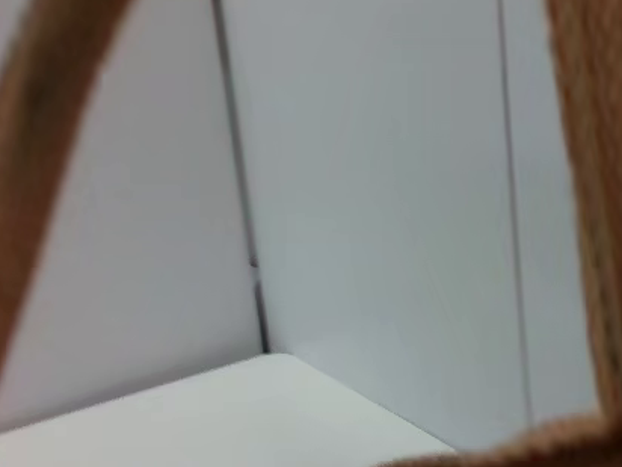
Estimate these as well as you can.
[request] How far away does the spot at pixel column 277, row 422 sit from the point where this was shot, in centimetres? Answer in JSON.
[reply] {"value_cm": 70.9}
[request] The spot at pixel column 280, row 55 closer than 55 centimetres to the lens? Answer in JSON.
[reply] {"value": false}
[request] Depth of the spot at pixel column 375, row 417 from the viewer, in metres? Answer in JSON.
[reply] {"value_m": 0.689}
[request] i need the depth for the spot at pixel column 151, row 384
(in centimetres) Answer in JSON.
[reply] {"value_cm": 84.6}
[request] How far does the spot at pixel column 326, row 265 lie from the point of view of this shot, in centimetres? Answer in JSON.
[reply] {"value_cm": 75.1}
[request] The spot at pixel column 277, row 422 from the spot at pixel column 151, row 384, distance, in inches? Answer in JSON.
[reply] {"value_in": 7.2}
